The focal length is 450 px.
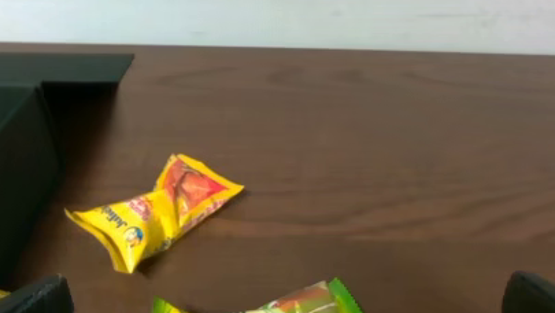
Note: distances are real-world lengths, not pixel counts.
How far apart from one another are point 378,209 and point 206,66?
303 mm

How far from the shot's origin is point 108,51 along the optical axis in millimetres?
576

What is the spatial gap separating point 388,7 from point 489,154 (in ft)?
0.86

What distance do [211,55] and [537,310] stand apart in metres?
0.54

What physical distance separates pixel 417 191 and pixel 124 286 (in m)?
0.24

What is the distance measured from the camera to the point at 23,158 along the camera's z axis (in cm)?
32.0

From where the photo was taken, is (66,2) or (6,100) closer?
(6,100)

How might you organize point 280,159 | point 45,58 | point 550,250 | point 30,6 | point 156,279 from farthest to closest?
1. point 30,6
2. point 45,58
3. point 280,159
4. point 550,250
5. point 156,279

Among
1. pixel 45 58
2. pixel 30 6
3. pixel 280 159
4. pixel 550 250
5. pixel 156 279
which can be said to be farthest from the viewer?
pixel 30 6

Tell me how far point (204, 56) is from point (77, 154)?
23.1cm

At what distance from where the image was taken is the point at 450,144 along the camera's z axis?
42.8cm

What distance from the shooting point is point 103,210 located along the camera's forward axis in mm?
298

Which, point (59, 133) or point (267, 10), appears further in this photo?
point (267, 10)

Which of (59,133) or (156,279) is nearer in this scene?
(156,279)

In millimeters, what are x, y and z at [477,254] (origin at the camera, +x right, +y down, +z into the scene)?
(143, 70, 317)

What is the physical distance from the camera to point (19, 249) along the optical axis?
0.31 metres

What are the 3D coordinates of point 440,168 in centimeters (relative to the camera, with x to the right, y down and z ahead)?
(14.7, 1.0, 39.8)

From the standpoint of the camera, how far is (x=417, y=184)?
1.244 feet

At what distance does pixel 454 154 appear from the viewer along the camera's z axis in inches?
16.36

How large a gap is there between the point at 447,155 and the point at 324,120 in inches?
4.91

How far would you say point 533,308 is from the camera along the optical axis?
8.3 cm

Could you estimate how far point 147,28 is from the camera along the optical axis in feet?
1.99

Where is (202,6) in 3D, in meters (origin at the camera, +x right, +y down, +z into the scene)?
(-0.100, -0.199, 0.586)
